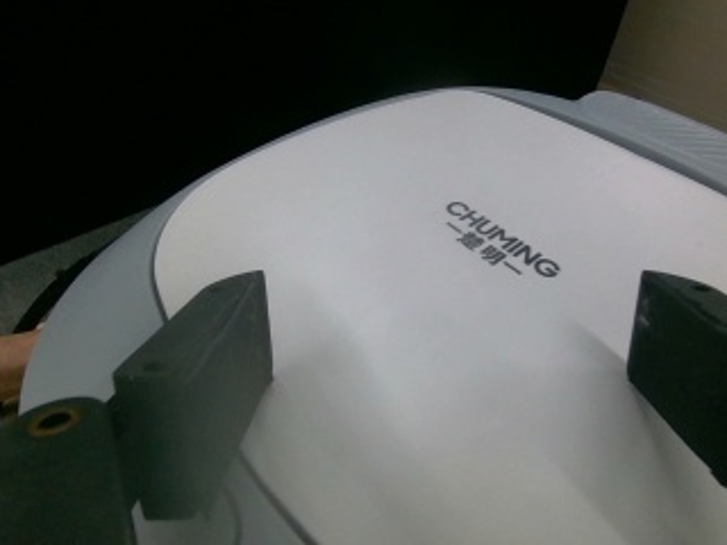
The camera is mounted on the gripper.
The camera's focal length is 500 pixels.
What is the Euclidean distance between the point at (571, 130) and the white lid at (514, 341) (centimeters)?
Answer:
Approximately 9.6 centimeters.
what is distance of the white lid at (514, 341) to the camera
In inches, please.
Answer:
The white lid at (514, 341) sits about 4.5 inches away.
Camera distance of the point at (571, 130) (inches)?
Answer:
It's roughly 6.7 inches from the lens.
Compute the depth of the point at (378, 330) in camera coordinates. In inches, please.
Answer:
4.7 inches from the camera.
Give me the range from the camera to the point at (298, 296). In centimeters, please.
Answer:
It's roughly 12.9 centimeters from the lens.
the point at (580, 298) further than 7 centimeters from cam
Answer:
Yep
